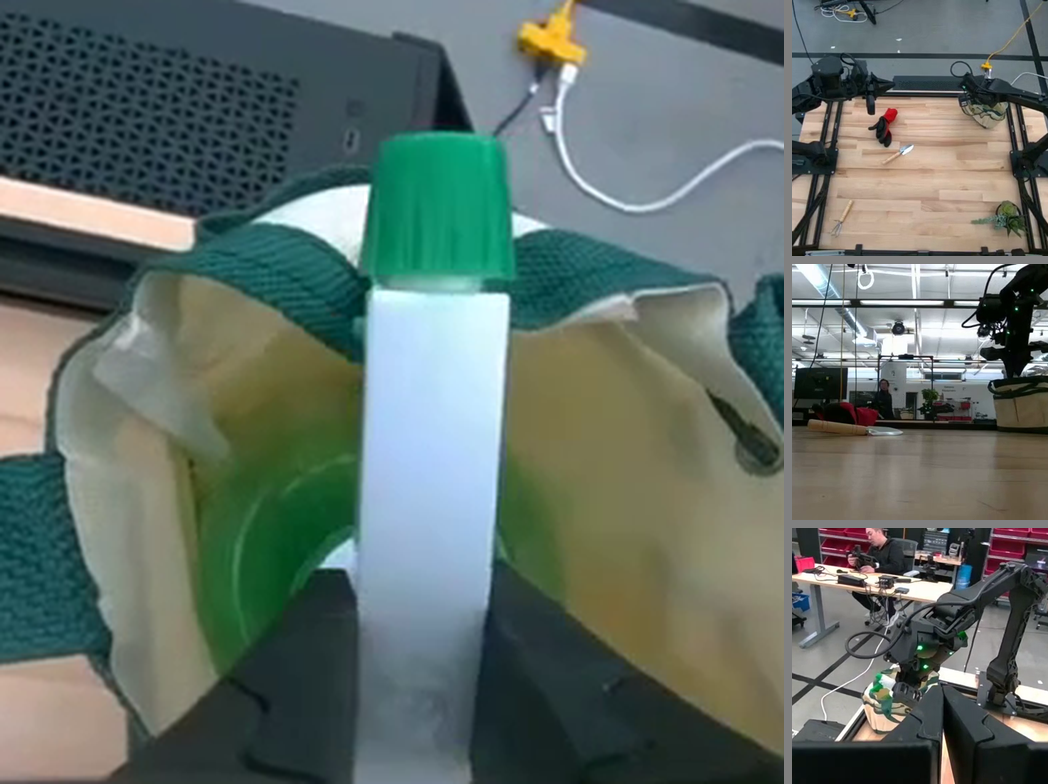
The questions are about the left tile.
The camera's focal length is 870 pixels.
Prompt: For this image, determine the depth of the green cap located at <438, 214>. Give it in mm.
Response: about 90 mm

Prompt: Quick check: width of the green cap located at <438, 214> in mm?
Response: about 15 mm

